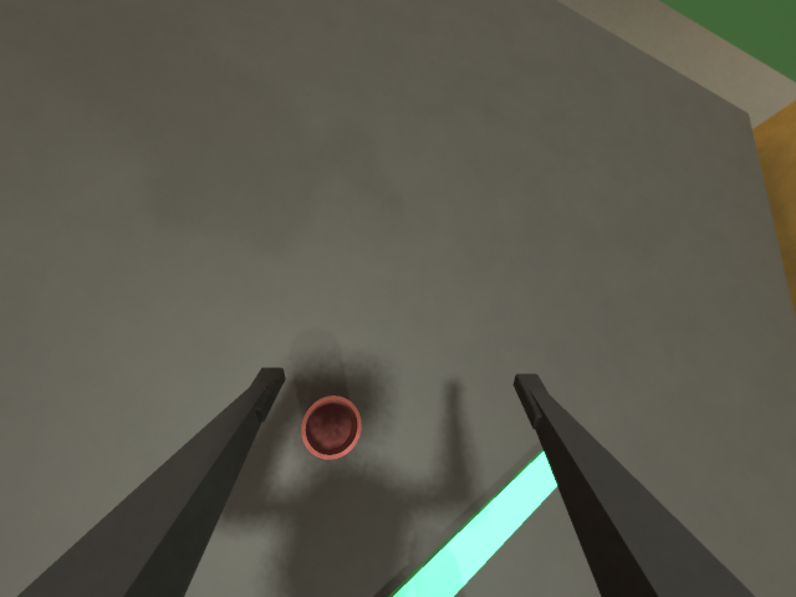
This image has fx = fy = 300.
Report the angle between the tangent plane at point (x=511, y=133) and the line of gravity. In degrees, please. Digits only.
90
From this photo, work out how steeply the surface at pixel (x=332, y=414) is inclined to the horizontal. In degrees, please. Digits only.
0
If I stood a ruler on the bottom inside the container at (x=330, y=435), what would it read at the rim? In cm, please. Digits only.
2.7
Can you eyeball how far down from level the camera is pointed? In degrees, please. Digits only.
63
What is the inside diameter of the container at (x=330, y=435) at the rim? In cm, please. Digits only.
3.0
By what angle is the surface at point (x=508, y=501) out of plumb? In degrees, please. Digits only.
90
